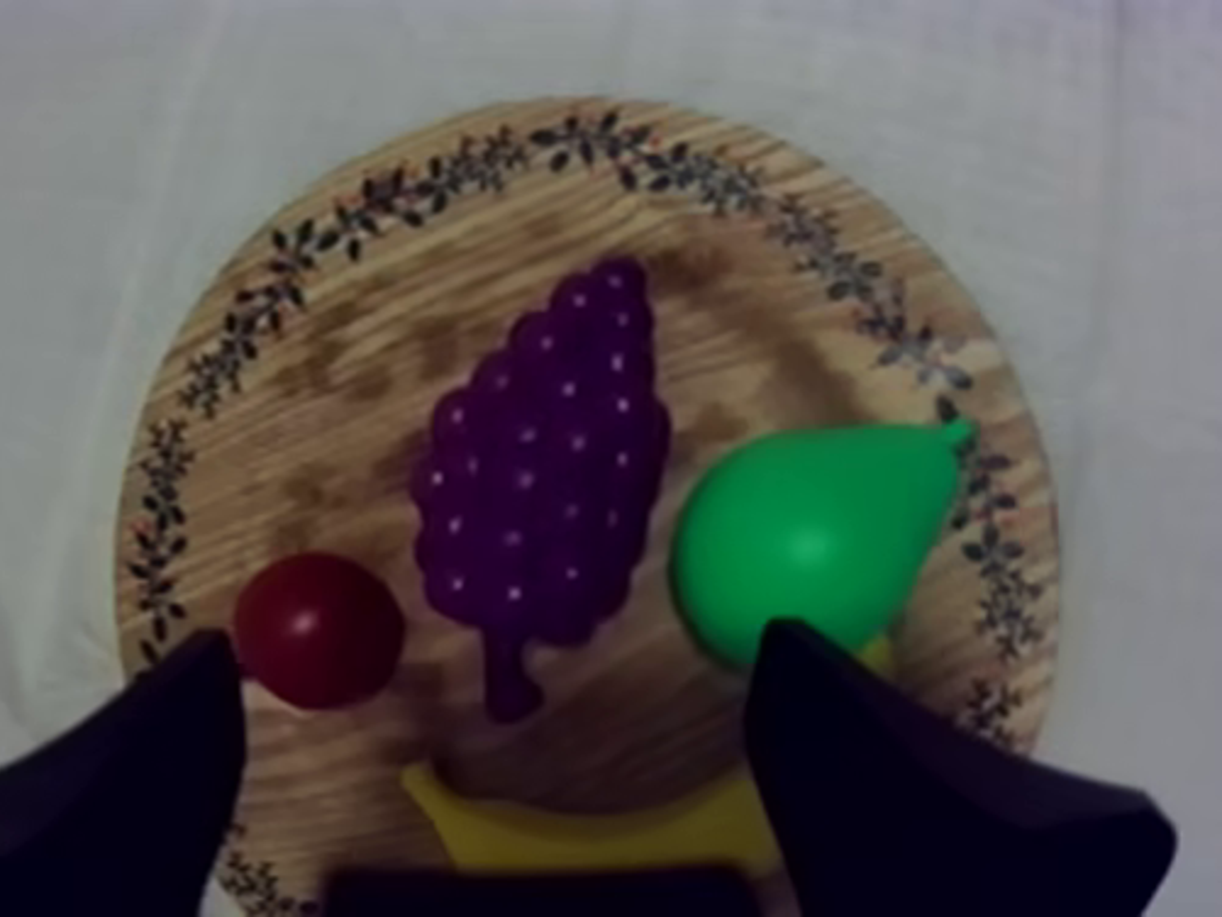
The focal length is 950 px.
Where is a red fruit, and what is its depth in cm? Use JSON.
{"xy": [315, 610], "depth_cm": 28.2}
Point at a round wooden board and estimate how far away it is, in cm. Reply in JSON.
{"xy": [823, 330], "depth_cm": 27.7}
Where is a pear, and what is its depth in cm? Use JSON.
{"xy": [811, 518], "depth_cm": 22.6}
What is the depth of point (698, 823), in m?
0.249
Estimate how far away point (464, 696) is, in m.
0.310
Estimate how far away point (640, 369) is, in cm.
26.7
